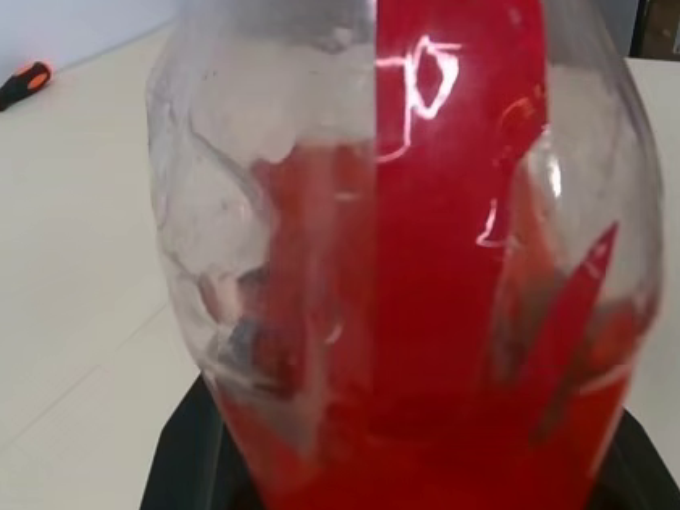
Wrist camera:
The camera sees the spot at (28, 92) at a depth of 0.646 metres.
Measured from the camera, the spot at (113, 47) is 0.775 metres away.
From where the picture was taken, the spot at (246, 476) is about 0.062 metres away.
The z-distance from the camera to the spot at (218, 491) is 0.062 metres.
